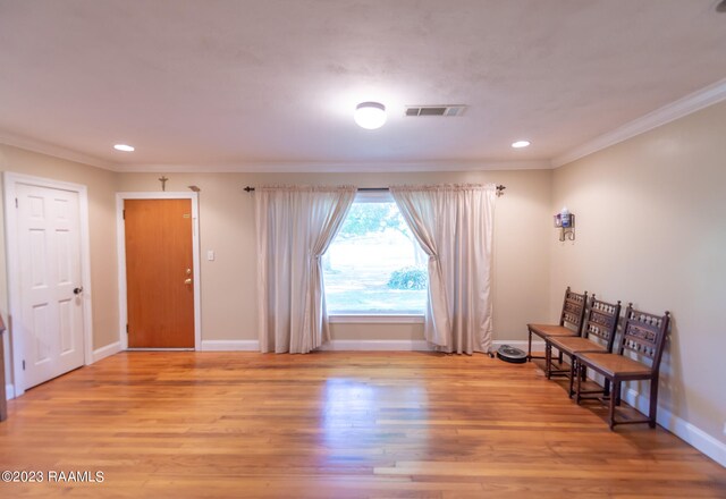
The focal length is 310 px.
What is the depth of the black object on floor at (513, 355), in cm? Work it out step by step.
Edge pixels: (496, 350), (527, 360)
True size ~ 39.0 cm
Size in pixels = sqrt((527 - 496)**2 + (360 - 350)**2) = 33 px
Distance from the camera = focal length * true size / size in pixels = 310 * 39.0 / 33 = 366.4 cm
